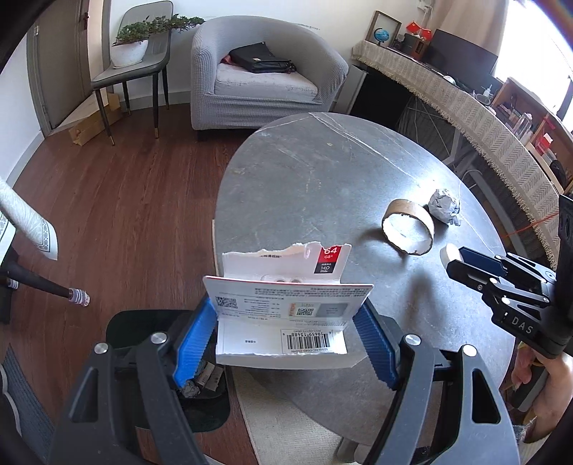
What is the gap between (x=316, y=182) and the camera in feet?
0.706

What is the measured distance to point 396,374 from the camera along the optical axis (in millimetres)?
59

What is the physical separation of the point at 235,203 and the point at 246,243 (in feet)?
0.129

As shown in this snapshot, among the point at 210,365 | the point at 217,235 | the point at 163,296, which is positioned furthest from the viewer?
the point at 163,296

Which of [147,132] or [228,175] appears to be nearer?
[228,175]

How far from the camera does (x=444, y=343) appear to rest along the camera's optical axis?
144 millimetres

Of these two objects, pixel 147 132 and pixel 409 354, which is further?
pixel 147 132

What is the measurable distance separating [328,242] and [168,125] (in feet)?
4.370

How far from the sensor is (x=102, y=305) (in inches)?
20.06

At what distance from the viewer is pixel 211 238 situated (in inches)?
29.12

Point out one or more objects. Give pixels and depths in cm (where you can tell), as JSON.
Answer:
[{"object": "dark green bin", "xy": [136, 326]}, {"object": "torn white card package", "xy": [287, 304], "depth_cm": 9.9}, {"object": "grey armchair", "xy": [258, 82], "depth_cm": 77.5}, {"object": "plant", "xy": [129, 52]}]

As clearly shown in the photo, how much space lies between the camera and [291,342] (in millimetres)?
105

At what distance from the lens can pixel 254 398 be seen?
48.9 centimetres

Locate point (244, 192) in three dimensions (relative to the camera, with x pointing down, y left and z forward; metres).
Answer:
(-0.039, 0.035, 0.188)

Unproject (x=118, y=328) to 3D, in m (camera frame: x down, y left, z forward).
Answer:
(0.169, 0.309, 0.294)

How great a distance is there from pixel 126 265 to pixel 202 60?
0.807 m

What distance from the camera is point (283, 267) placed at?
0.128 meters

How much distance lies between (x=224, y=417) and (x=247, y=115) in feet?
3.514
